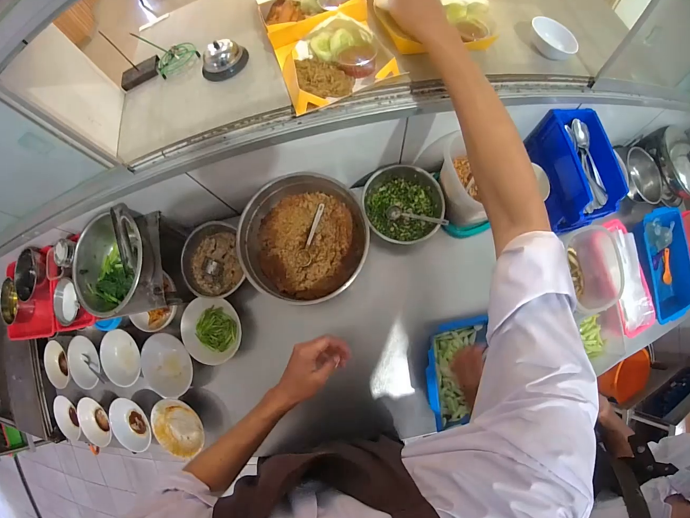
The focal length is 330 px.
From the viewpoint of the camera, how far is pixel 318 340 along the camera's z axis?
50.3cm

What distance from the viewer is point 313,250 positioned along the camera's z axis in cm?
72.6

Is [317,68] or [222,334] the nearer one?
[317,68]

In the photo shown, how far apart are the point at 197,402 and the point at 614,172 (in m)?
1.11

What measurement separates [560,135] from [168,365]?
41.00 inches

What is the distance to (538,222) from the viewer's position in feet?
0.98

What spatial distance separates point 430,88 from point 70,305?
2.913 ft

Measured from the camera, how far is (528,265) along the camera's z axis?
0.861ft

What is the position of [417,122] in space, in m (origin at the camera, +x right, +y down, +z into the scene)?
(0.161, -0.298, 0.660)

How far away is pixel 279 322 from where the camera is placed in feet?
2.53

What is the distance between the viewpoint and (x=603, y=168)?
0.53 m

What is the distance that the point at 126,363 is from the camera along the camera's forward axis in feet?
2.42

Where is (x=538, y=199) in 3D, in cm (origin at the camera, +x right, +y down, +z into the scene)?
(21.2, -6.4, 30.7)

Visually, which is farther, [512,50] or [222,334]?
[222,334]

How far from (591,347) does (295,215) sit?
0.76 m

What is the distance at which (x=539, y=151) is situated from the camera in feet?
2.03

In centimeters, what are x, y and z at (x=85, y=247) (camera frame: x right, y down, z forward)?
(-57.0, -2.3, 55.2)

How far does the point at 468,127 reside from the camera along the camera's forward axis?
1.100 ft

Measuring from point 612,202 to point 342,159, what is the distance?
0.64 m

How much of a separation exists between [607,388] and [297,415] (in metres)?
1.46
